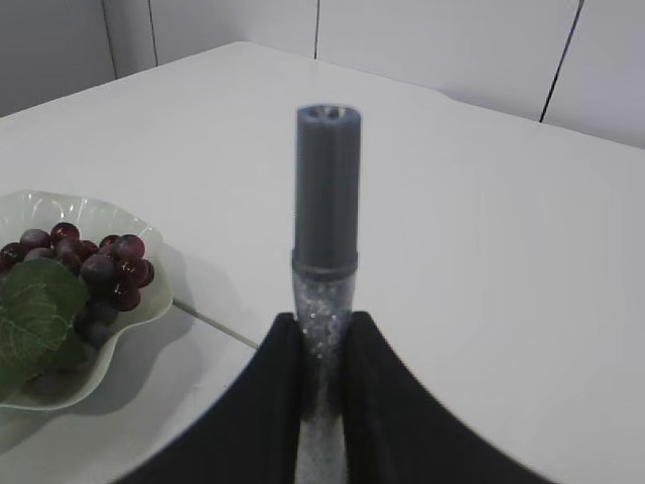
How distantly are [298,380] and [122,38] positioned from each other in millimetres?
1256

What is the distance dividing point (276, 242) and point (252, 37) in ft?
2.117

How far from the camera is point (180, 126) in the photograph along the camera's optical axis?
2.124ft

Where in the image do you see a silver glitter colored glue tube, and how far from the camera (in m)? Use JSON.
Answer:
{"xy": [328, 192], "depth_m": 0.093}

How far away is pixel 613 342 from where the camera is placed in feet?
1.253

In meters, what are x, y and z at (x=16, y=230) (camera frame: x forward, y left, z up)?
(0.388, 0.240, -0.006)

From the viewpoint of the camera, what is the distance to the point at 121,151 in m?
0.582

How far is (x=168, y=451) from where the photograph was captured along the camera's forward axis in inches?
2.64

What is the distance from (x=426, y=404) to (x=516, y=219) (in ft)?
1.561

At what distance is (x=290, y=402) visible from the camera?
0.090m

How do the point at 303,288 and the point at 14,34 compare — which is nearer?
the point at 303,288

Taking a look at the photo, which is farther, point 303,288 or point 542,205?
point 542,205

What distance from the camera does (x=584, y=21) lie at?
26.76 inches

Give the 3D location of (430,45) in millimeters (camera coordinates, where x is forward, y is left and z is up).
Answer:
(800, -170, 285)

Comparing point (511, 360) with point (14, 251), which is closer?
point (14, 251)

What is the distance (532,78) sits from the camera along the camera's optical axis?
0.746m

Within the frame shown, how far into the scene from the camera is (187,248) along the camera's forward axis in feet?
1.453

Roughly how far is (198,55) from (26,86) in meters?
0.435
